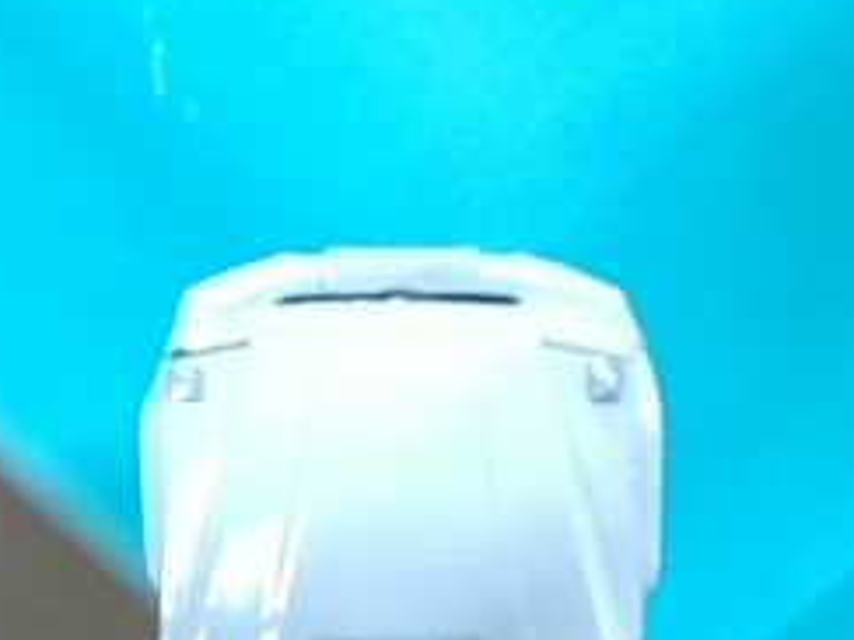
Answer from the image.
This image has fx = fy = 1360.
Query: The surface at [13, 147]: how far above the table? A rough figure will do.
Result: Approx. 0 centimetres
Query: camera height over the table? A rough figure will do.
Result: Approx. 29 centimetres
